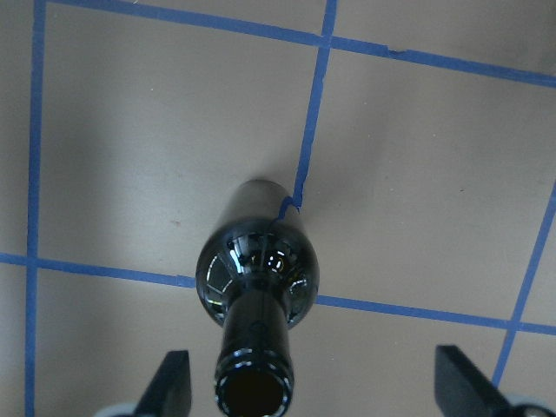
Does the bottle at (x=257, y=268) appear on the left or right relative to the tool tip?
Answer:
left
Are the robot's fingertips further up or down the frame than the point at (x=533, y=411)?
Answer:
up
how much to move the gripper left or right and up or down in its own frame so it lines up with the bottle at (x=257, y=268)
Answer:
left by 2.4 centimeters; up by 2.3 centimeters
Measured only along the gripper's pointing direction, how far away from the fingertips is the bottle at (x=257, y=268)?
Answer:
approx. 5.1 centimeters
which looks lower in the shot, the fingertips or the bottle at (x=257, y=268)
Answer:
the fingertips
